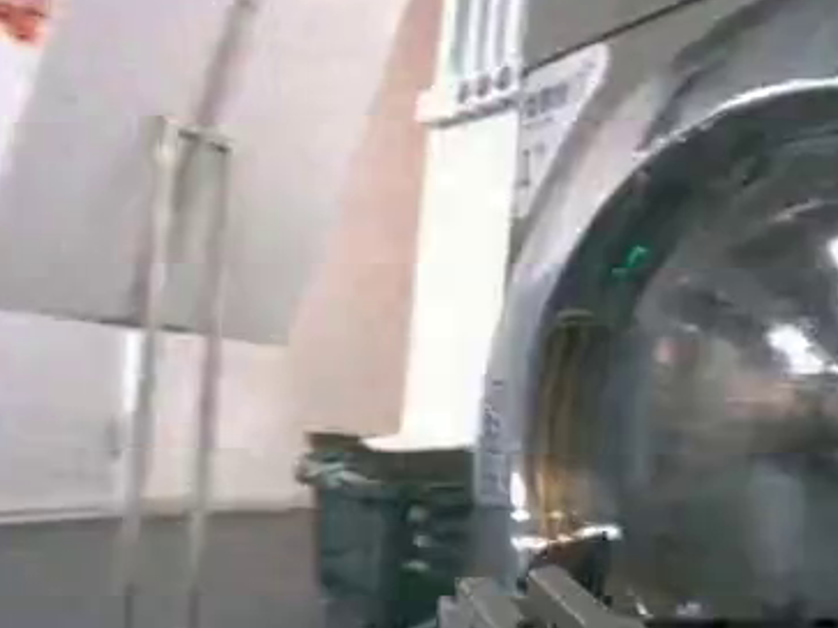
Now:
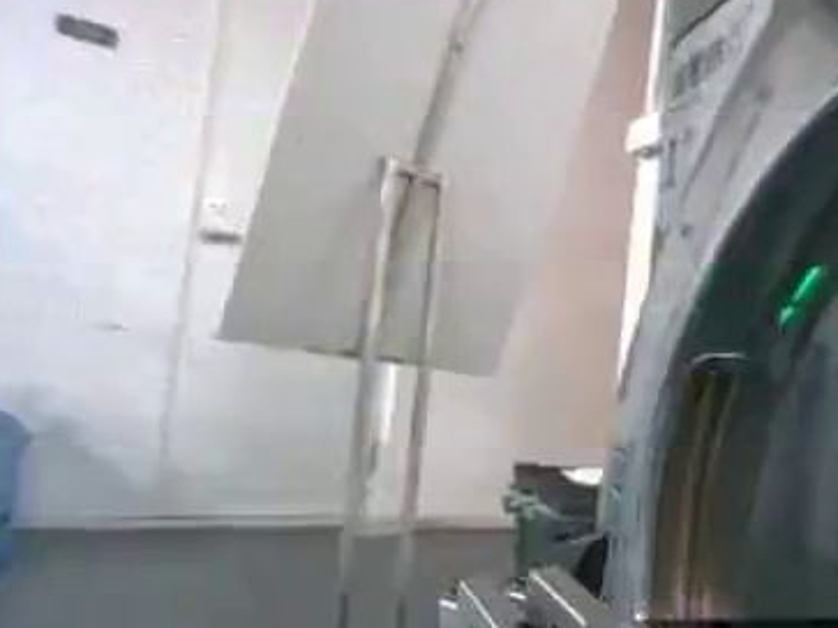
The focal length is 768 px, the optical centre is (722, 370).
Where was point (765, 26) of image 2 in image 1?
[603, 83]
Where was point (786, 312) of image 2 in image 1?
[624, 289]
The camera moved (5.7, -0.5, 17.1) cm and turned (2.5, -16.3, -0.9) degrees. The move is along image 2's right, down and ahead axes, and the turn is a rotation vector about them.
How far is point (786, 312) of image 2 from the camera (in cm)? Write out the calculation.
Match in image 1: (624, 289)
Lens distortion: small
Corrected for the turn = (624, 289) rotated by (-2.5, 16.3, 0.9) degrees = (845, 323)
Parallax in x = 845 - 786 = 59 px
Pixels from centre = 845 - 722 = 123 px
Depth = (focal length * move right - pixels from centre * move ahead) / parallax = (768 * 5.7 - 123 * 17.1) / 59 = (4377.6 - 2103.3) / 59 = 2274.3 / 59 = 38.5 cm
